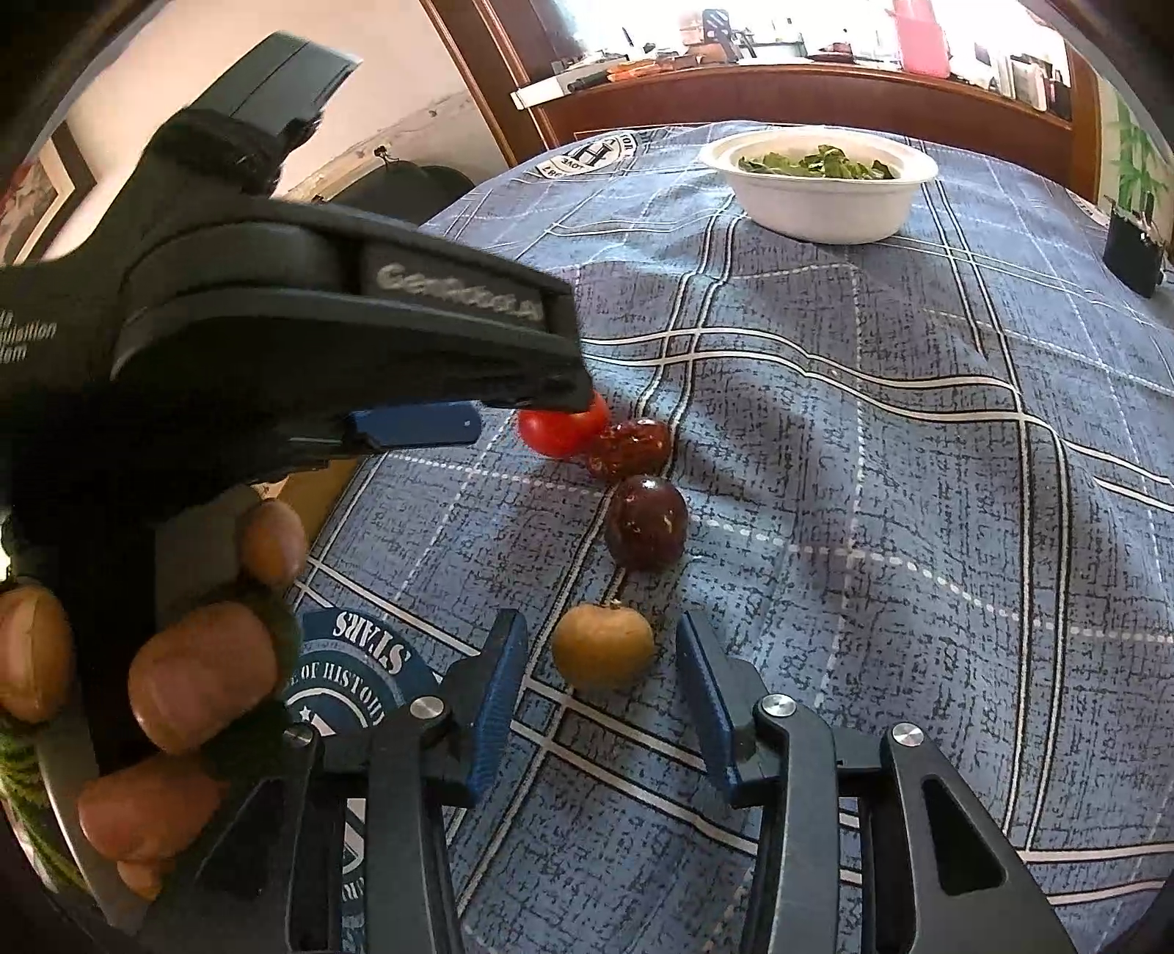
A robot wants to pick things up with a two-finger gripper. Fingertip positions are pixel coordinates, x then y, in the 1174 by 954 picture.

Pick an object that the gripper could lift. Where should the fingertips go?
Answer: [[550, 610], [679, 699]]

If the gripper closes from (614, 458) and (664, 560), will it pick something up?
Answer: No

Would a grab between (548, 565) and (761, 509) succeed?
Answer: Yes

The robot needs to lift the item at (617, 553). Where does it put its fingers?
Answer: [[581, 565], [720, 500]]

